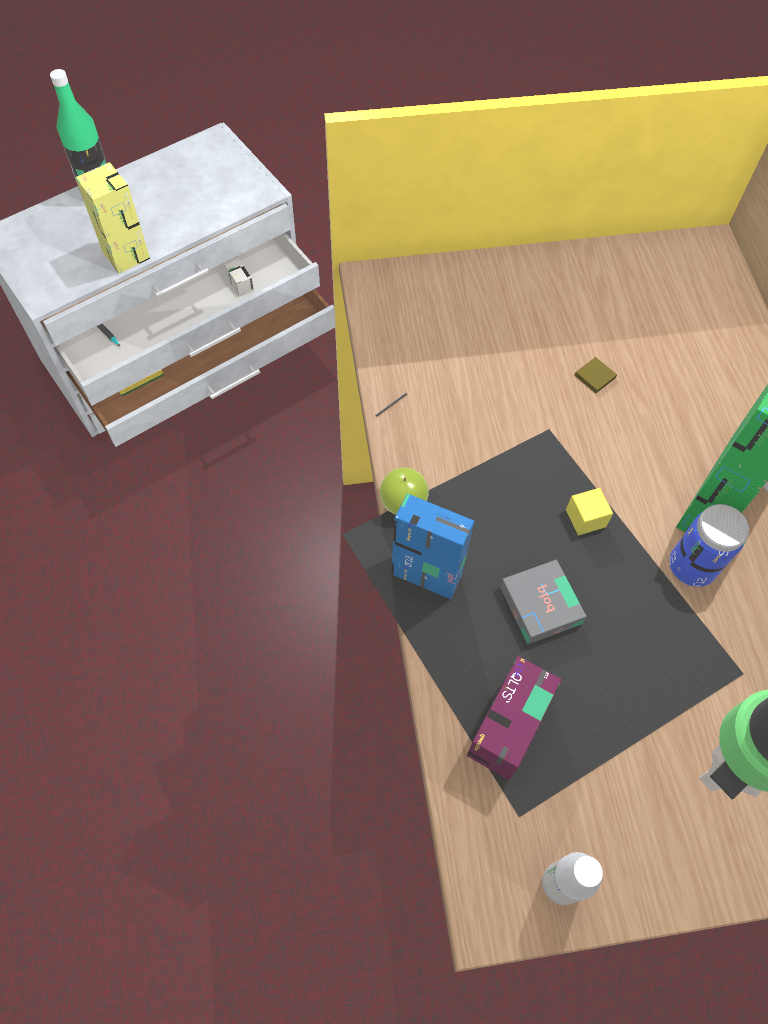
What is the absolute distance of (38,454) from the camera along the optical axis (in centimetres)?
217.6

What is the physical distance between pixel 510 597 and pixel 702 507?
0.289 metres

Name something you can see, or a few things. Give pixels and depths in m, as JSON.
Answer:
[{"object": "box", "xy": [514, 718], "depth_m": 1.041}, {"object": "jar", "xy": [709, 545], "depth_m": 1.110}]

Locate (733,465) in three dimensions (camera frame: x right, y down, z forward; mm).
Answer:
(434, -58, 1082)

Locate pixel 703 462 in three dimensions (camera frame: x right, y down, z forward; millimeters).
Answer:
(478, -74, 1304)

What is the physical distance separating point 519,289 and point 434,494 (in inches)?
16.65

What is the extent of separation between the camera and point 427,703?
1126 mm

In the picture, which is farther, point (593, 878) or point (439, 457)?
point (439, 457)

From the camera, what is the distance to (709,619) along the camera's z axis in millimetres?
1187

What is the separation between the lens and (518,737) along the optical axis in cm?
103.0

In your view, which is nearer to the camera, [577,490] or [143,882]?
[577,490]

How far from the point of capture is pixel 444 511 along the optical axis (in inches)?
41.85

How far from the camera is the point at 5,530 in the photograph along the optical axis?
2075 mm

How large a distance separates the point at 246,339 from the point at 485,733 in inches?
53.57

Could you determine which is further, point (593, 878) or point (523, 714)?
point (523, 714)

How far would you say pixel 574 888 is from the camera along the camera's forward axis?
0.923m

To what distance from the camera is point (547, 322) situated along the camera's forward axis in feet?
4.675

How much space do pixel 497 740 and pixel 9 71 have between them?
2.853 meters
